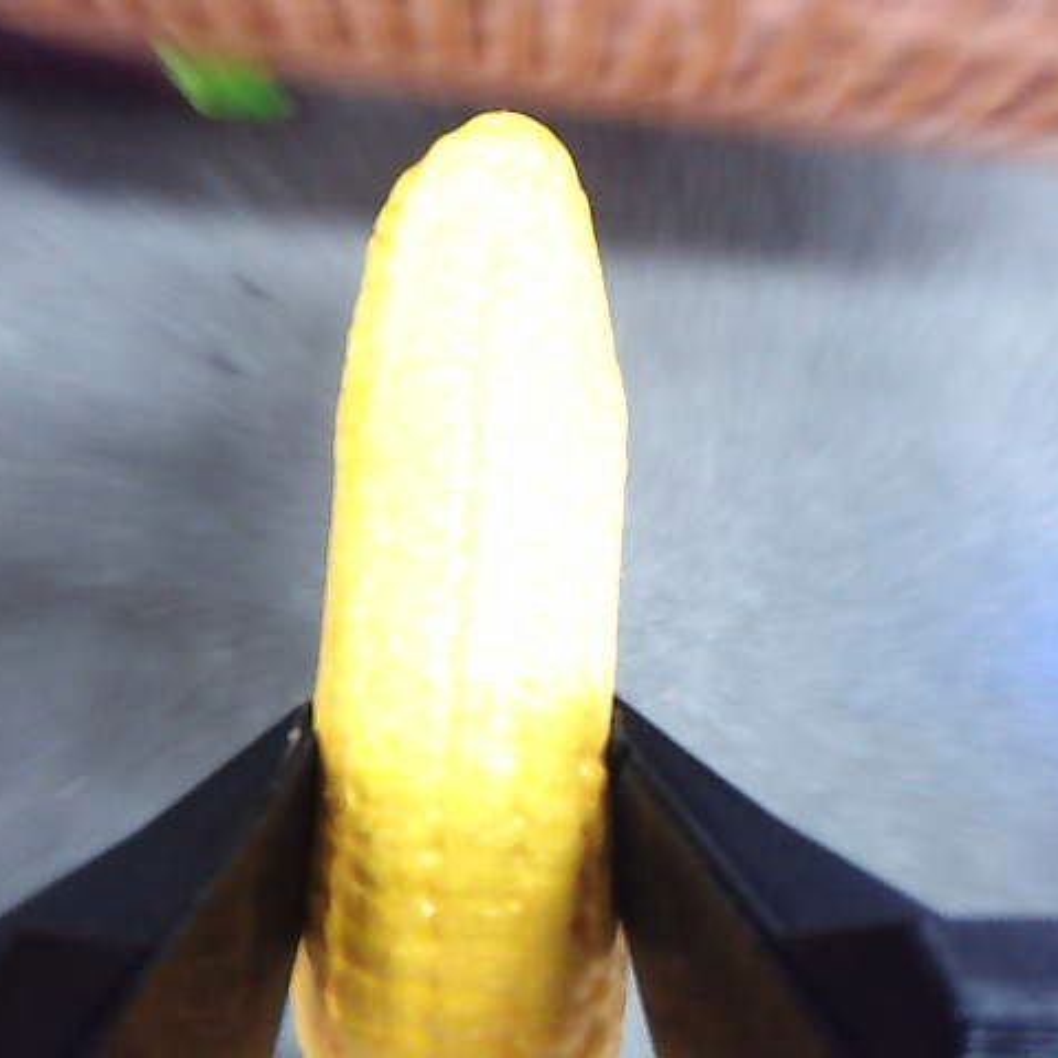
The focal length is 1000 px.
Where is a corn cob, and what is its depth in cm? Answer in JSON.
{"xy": [477, 598], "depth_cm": 10.6}
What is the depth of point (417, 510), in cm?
11.0
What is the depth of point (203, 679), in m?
0.263
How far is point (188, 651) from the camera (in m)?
0.264
